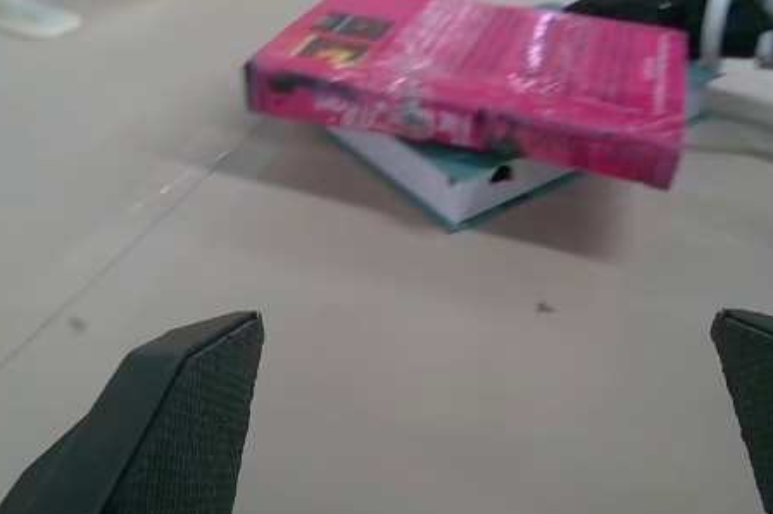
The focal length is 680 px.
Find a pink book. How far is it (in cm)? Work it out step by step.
Location: (475, 64)
Edge pixels: (277, 36), (686, 112)
Size in pixels = √((686 - 277)² + (112 - 36)²) = 416 px
Actual size ≈ 22.9 cm
Distance from the camera = focal length · actual size / size in pixels = 680 · 22.9 / 416 = 37.4 cm
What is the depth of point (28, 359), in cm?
27.3
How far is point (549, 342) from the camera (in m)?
0.296
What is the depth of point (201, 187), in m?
0.365
